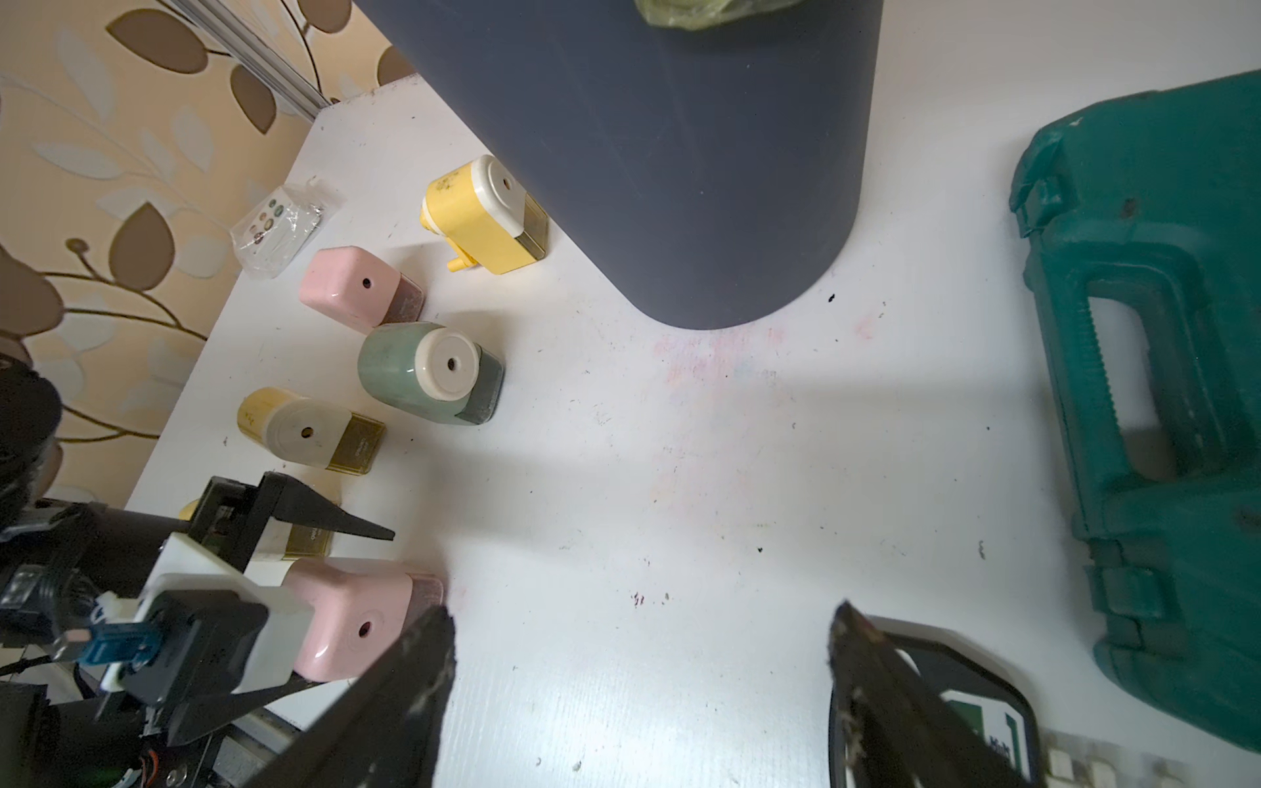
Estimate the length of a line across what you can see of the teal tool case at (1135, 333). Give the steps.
True size ≈ 23.3 cm
Edges: (1135, 95), (1135, 695)
Size in pixels = 695 - 95 = 600 px
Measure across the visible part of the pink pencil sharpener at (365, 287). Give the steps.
True size ≈ 6.4 cm
Edges: (346, 325), (380, 259)
Size in pixels = √((380 - 346)² + (325 - 259)²) = 74 px
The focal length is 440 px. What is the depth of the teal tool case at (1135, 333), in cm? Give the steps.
Depth = focal length · true size / size in pixels = 440 · 23.3 / 600 = 17.1 cm
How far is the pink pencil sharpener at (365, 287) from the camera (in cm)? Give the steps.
Depth = focal length · true size / size in pixels = 440 · 6.4 / 74 = 38.1 cm
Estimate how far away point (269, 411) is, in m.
0.333
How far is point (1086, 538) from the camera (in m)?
0.183
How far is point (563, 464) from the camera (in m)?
0.320
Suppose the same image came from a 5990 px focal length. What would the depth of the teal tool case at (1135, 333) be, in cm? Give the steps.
Depth = focal length · true size / size in pixels = 5990 · 23.3 / 600 = 232.6 cm
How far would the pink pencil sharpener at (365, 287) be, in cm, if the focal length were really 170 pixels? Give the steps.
Depth = focal length · true size / size in pixels = 170 · 6.4 / 74 = 14.7 cm
